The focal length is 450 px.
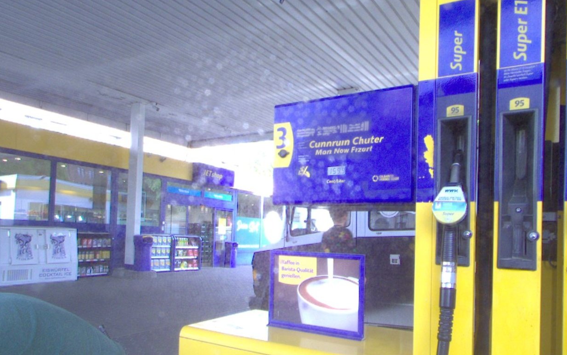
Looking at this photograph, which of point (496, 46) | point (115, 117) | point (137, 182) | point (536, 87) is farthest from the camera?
point (115, 117)

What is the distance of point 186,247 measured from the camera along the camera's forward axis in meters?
14.4

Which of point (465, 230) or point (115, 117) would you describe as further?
point (115, 117)

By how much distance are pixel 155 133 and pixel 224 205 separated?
138 inches

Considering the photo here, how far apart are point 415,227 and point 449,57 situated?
16.7 inches

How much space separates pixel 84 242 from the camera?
441 inches

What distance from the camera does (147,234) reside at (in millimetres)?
13116

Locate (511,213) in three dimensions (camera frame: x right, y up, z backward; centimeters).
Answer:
(65, -10, -132)

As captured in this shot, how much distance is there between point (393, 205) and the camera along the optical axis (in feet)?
4.73

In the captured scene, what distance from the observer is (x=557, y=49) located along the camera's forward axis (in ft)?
4.21

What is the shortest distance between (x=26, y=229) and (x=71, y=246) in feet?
3.79

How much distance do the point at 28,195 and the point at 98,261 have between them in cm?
516

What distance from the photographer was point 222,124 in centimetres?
1476

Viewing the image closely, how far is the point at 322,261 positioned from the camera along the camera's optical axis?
194 inches

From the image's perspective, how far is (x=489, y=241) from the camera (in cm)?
125

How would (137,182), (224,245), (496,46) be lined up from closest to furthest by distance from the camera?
(496,46), (137,182), (224,245)

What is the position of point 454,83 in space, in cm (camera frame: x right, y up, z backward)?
(43, 22, -118)

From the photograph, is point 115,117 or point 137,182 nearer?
point 137,182

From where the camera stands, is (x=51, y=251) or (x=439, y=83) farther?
(x=51, y=251)

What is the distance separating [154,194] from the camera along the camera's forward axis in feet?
67.7

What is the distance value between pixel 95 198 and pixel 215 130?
5.76 m

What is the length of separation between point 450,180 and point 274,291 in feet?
18.9

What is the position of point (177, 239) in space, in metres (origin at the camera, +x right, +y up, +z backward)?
(-3.34, -1.89, -13.98)
